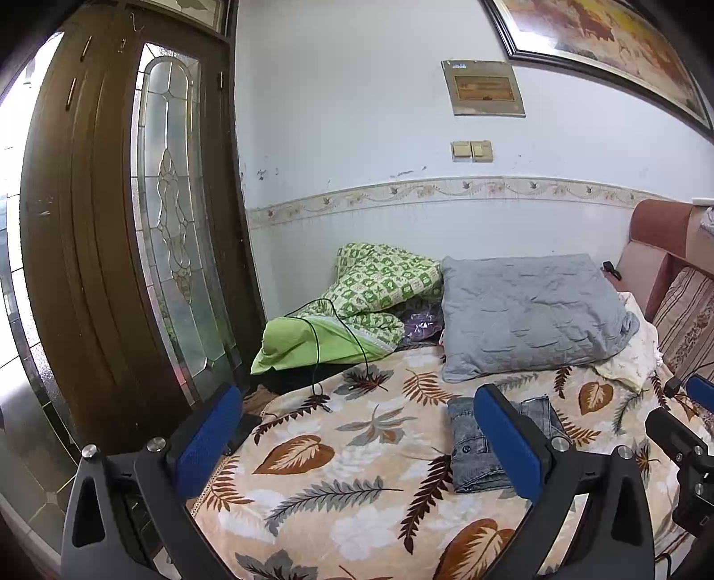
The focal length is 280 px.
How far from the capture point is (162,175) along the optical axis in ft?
2.328

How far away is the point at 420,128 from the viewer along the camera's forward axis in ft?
3.040

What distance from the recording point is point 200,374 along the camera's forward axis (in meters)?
0.907

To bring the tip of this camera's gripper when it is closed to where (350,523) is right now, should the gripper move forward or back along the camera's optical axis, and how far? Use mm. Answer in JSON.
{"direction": "forward", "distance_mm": 203}

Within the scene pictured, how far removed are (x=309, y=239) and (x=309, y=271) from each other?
0.494 feet

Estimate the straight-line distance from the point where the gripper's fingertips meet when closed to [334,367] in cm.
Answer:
62.5

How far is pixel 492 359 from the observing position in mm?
658

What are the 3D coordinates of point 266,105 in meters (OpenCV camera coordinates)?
(-0.441, -0.998, 1.029)

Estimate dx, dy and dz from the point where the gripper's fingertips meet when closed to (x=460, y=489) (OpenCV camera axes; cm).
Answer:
(17.2, 26.5, 22.1)

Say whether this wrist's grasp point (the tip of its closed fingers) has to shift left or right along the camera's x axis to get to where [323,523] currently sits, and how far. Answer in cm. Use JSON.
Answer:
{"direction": "left", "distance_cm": 5.1}

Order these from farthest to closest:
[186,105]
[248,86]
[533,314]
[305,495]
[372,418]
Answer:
[248,86], [186,105], [533,314], [372,418], [305,495]

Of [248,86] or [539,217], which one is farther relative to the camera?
[248,86]

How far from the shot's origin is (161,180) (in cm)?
71.1

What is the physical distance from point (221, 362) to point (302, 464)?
0.730 meters

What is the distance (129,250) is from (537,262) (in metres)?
1.289

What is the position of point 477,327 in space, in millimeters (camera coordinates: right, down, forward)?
(334, 58, 701)

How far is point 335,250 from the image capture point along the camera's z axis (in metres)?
1.196

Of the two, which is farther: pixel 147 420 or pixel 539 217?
pixel 539 217

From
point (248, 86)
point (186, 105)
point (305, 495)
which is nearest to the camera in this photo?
point (305, 495)

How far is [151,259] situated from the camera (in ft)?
2.324

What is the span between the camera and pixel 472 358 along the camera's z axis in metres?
0.678

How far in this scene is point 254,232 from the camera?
1269 mm

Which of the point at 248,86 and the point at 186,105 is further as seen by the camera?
the point at 248,86

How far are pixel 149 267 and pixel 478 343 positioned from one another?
102.8 centimetres

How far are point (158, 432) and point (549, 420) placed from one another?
3.552 ft

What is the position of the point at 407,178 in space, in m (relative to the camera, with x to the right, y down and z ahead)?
(0.211, -0.523, 1.013)

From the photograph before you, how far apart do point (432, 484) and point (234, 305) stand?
3.424 feet
